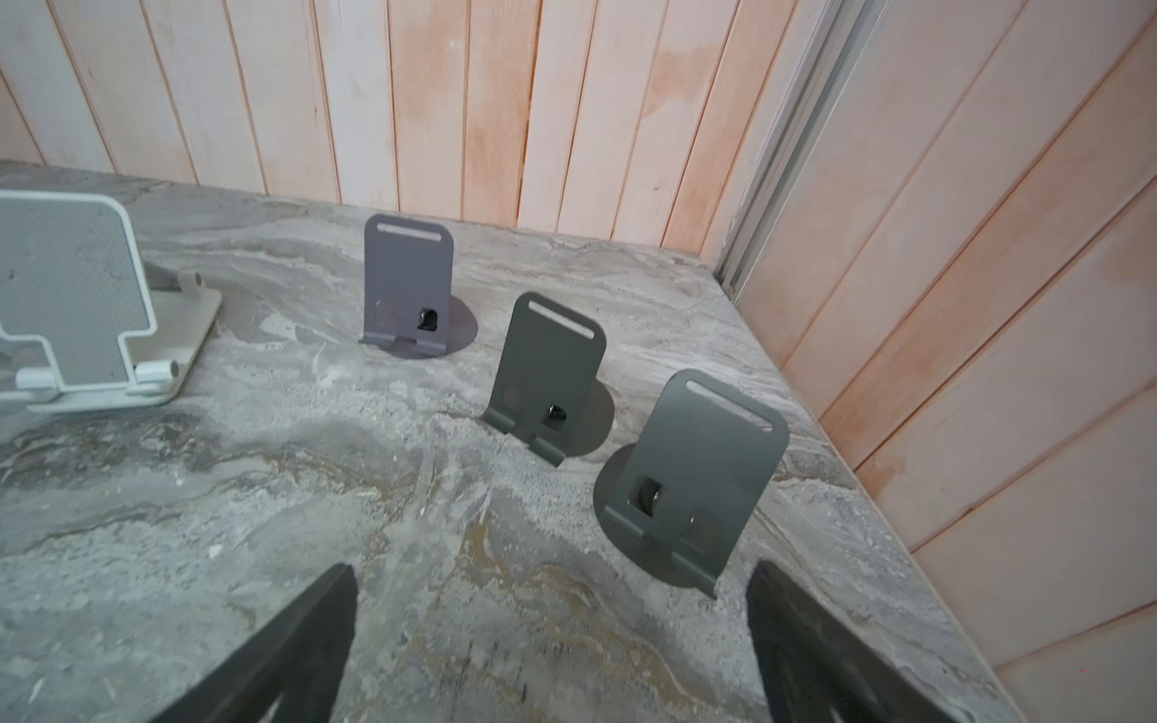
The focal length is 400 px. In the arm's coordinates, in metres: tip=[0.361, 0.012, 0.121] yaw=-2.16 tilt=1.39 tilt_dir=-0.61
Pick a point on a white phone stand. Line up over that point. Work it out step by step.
White phone stand: at (118, 332)
Going straight down, the gripper lands at: (506, 722)
Offset right in the picture ≈ -0.222 m
Offset up in the picture ≈ 0.136 m
Picture right, in the arm's axes = (cos(yaw), sin(yaw)) = (cos(-2.16), sin(-2.16)) = (-0.556, -0.831)
Picture up, in the arm's axes = (-sin(yaw), cos(yaw)) = (0.831, -0.556)
Move = offset right × picture right + offset up × picture up = -0.222 × (-0.556, -0.831) + 0.136 × (0.831, -0.556) = (0.236, 0.109) m
Goal = tip + move = (0.361, 0.012) + (0.236, 0.109) = (0.597, 0.121) m
Length of the move = √(0.236² + 0.109²) = 0.260 m
Lined up already (within 0.02 m)? 0.260 ≥ 0.02, so no
